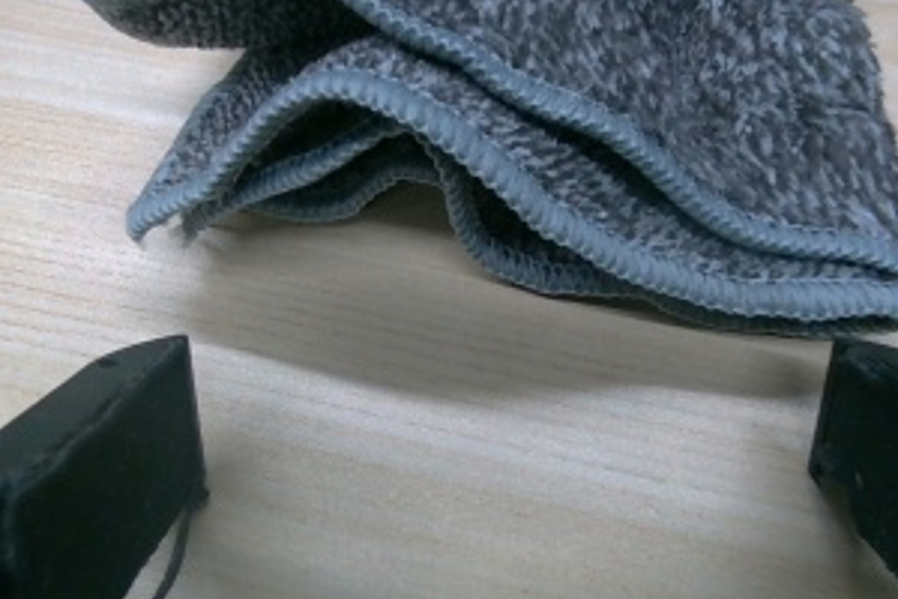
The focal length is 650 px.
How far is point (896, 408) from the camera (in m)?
0.073
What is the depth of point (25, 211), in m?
0.121
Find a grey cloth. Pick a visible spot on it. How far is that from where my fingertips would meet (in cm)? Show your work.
Where the fingertips would meet: pixel (498, 367), depth ≈ 11.2 cm
Grey cloth: pixel (594, 124), depth ≈ 8.8 cm
Ahead = object depth - fingertip depth = 8.8 - 11.2 = -2.4 cm
Right of the fingertips ≈ 1.1 cm
Down from the fingertips ≈ -3.5 cm
Total distance = √(ahead² + right² + down²) = √((-2.4)² + 1.1² + (-3.5)²) = 4.4 cm
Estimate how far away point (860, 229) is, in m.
0.095
